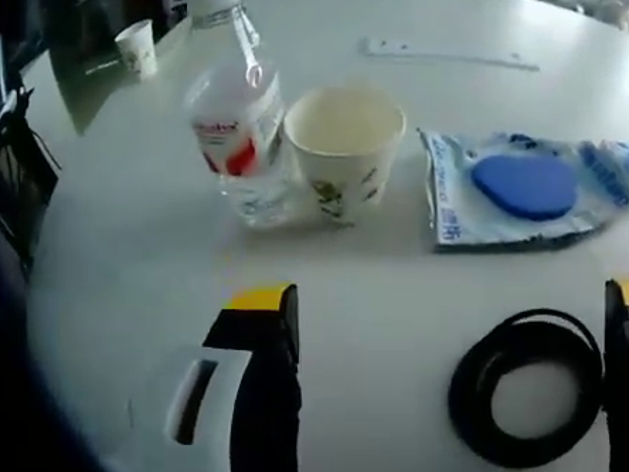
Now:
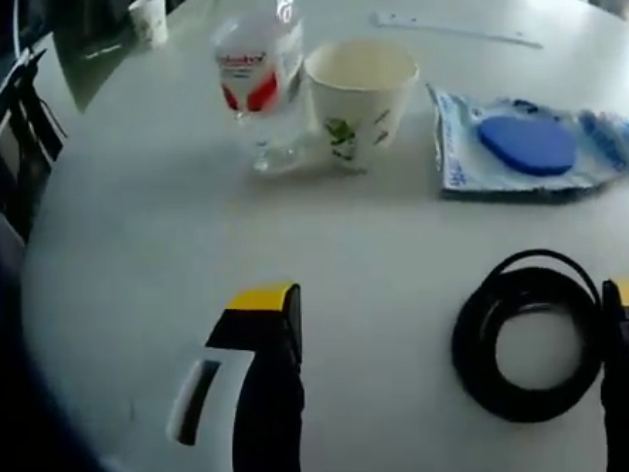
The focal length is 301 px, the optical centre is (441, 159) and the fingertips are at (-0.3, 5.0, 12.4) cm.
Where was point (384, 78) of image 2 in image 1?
[368, 138]
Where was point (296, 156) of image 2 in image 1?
[285, 210]
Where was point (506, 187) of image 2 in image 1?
[503, 238]
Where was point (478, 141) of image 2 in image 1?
[473, 184]
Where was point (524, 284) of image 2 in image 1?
[523, 339]
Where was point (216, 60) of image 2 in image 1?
[190, 125]
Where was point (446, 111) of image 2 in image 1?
[439, 156]
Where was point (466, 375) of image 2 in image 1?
[462, 427]
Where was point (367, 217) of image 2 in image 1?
[359, 275]
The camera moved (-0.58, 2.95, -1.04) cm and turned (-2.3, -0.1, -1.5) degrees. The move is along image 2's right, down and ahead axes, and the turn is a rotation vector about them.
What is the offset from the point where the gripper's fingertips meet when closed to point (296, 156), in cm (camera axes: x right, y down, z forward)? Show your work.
Match in image 1: (285, 210)
Lens distortion: too large to triangulate
Depth by eye ≈ 21.5 cm
Right of the camera ≈ -11.3 cm
Down from the camera ≈ -0.2 cm
Offset = (right, down, depth) − fingertips = (-11.3, -0.2, 21.5) − (-0.3, 5.0, 12.4) = (-11.0, -5.2, 9.1) cm
Would the fingertips close on that exact spot? no
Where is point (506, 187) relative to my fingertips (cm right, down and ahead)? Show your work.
Match in image 1: (503, 238)
Lens distortion: small
Corrected for the turn = (503, 238) rotated by (2.3, 0.1, 1.5) degrees = (501, 227)
Disparity in y = 227 − 187 = 40 px
Pixels from centre = 227 − 159 = 68 px
Depth = (focal length × move down − pixels from centre × move ahead) / disparity = (301 × 2.95 − 68 × (-1.04)) / 40 = (887.95 − (-70.72)) / 40 = 958.67 / 40 = 24.0 cm
Right of the camera = (x − centre x) × depth / focal length = (506 − 441) × 24.0 / 301 = 5.2 cm
Down from the camera = (y − centre y) × depth / focal length = (187 − 159) × 24.0 / 301 = 2.2 cm
Offset = (right, down, depth) − fingertips = (5.2, 2.2, 24.0) − (-0.3, 5.0, 12.4) = (5.5, -2.8, 11.6) cm
Would the fingertips close on that exact spot? no
